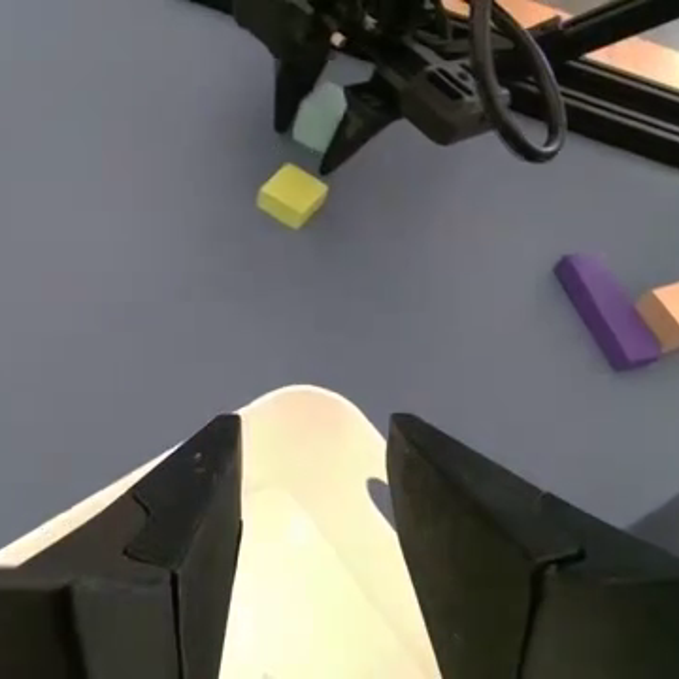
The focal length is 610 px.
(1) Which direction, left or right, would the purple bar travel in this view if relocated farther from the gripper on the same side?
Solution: Right.
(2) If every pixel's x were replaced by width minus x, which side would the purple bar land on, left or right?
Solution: Left.
